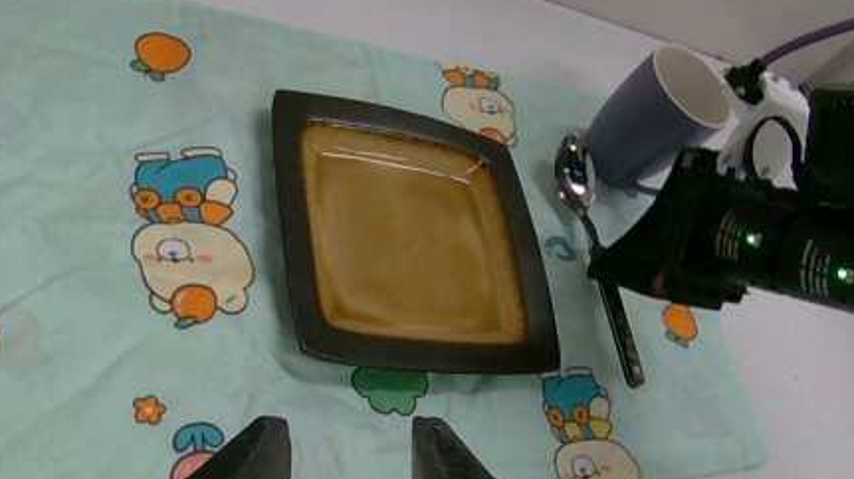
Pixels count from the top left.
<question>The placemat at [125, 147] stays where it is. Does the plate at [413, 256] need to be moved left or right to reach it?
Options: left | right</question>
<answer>left</answer>
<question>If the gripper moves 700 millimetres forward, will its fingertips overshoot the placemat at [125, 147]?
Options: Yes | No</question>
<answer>Yes</answer>
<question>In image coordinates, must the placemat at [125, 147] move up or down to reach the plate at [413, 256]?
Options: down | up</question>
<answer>down</answer>
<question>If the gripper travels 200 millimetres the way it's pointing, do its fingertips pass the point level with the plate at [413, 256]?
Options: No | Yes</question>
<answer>No</answer>
